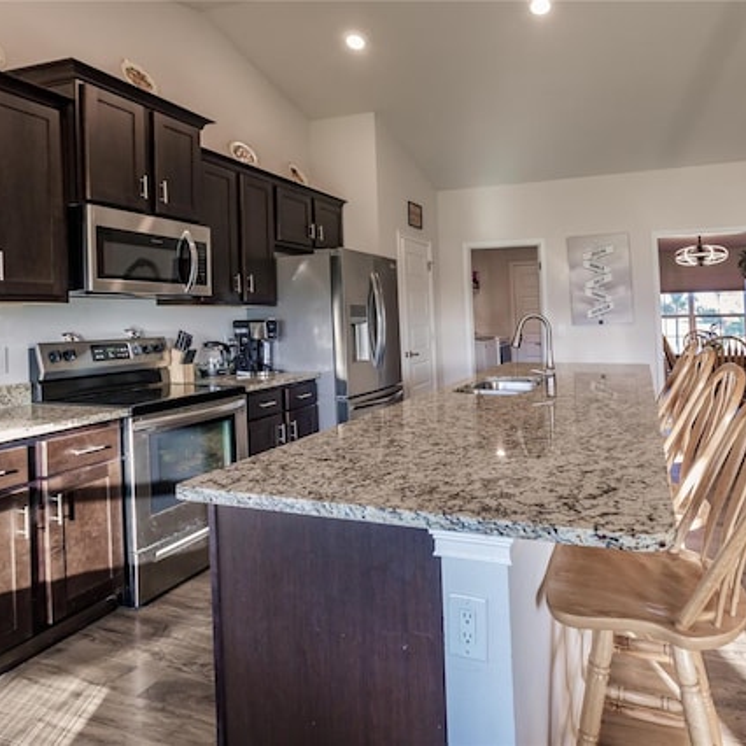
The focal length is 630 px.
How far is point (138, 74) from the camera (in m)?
3.510
